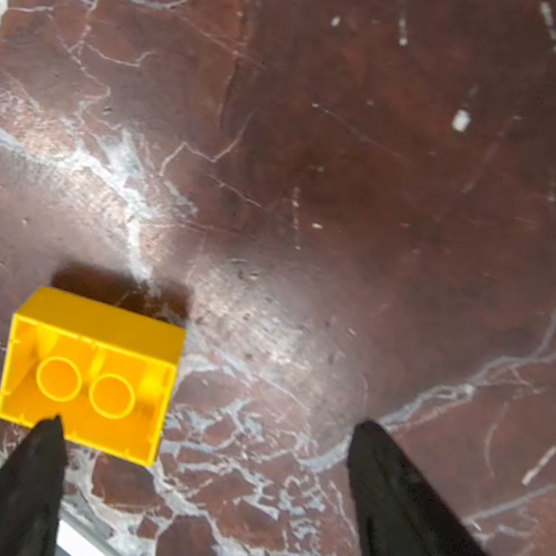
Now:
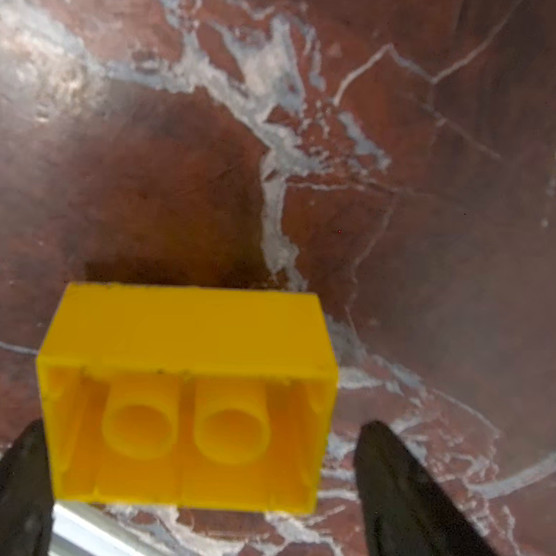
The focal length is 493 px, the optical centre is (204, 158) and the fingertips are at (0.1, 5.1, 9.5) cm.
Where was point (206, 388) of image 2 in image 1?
[100, 359]
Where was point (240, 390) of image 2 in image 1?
[120, 365]
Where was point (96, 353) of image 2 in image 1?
[43, 320]
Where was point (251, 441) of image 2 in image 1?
[122, 402]
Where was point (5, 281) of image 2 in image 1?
out of view
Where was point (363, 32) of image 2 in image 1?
[170, 136]
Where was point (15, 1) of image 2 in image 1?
out of view
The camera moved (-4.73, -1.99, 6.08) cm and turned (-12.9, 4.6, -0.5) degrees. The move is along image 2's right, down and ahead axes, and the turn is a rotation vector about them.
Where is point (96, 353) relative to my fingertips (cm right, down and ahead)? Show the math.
Match in image 1: (43, 320)
Lens distortion: small
Without the rotation = (43, 320) rotated by (12.9, -4.6, 0.5) degrees = (6, 205)
Parallax in y = 205 − 353 = -148 px
Pixels from centre = 205 − 158 = 47 px
Depth = (focal length × move down − pixels from centre × move ahead) / parallax = (493 × (-1.99) − 47 × 6.08) / (-148) = (-981.07 − 285.76) / (-148) = -1266.83 / (-148) = 8.6 cm
Right of the camera ≈ -1.9 cm
Down from the camera ≈ 3.2 cm
Offset = (right, down, depth) − fingertips = (-1.9, 3.2, 8.6) − (0.1, 5.1, 9.5) = (-2.0, -1.9, -0.9) cm
Would the fingertips close on that exact spot? no
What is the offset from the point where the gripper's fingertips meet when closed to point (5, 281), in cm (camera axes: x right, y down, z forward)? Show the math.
Match in image 1: out of view, so can't triangulate
Depth ≈ 10.1 cm
Right of the camera ≈ -4.1 cm
Down from the camera ≈ 2.3 cm
Offset = (right, down, depth) − fingertips = (-4.1, 2.3, 10.1) − (0.1, 5.1, 9.5) = (-4.2, -2.8, 0.6) cm
Would the fingertips close on that exact spot? no
